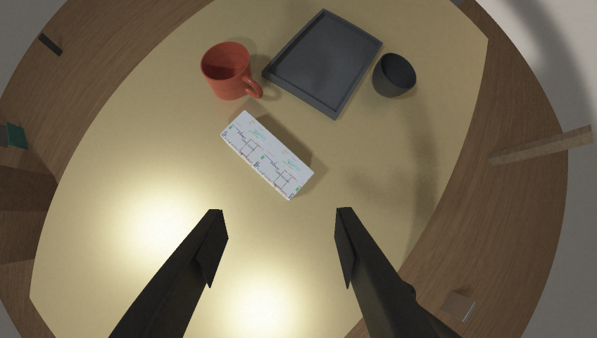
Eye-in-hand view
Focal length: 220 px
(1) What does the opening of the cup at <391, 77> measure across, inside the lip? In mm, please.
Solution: 79
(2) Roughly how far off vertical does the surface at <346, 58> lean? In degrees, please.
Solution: 90
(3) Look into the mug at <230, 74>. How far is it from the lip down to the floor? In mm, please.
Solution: 70
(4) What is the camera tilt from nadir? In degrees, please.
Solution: 11
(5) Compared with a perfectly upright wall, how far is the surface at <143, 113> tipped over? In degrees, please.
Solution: 90
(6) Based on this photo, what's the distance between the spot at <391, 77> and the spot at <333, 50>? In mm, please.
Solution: 138
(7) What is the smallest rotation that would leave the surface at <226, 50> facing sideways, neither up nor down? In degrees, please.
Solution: 1
